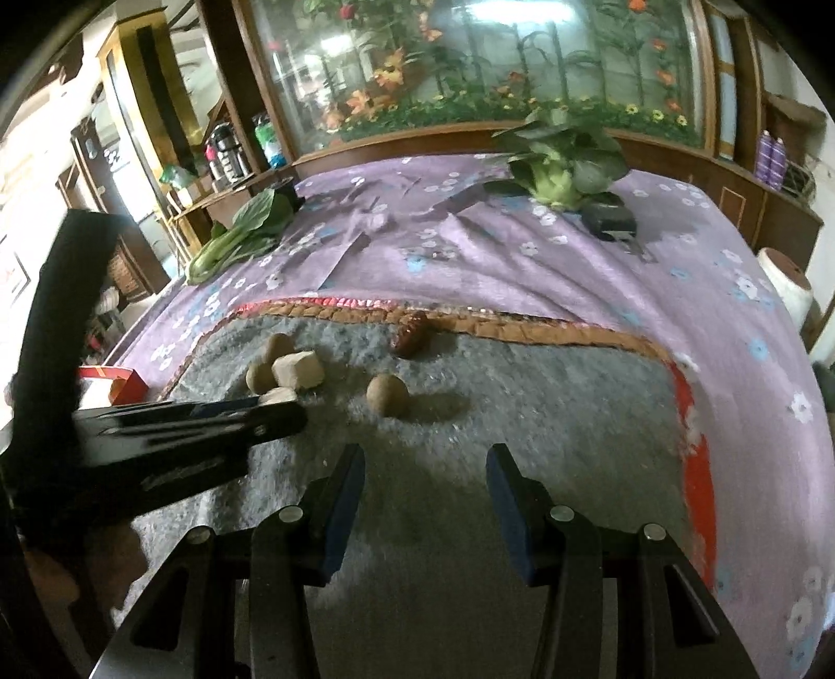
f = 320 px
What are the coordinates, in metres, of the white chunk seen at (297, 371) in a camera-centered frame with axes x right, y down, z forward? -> (-0.074, 0.000, 0.183)
